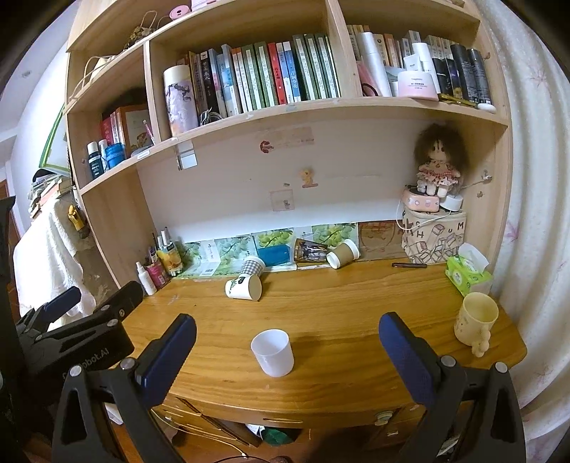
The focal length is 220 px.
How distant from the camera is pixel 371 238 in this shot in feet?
2.37

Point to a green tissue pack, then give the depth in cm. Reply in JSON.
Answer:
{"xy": [467, 272], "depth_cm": 42.0}

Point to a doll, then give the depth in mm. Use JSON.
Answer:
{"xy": [438, 169], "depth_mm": 490}

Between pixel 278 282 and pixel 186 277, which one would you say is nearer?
pixel 278 282

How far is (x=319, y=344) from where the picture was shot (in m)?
0.43

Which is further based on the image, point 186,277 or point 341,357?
point 186,277

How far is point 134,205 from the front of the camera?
67.2 cm

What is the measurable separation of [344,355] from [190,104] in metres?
0.60

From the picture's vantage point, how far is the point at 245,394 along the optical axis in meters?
0.35

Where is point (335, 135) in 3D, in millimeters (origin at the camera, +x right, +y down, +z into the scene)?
(137, -342, 578)

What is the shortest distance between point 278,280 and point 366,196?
383 millimetres

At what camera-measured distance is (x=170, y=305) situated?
2.055 ft

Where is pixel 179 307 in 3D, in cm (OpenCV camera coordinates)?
(-34.0, 17.6, 61.3)

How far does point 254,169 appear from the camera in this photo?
2.149 ft

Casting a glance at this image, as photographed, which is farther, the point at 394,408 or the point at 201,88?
the point at 201,88

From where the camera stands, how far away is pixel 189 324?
100mm

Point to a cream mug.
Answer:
[476, 322]

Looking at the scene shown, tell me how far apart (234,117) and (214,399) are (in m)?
0.52

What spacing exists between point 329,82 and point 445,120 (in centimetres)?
41.2

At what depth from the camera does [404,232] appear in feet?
2.11
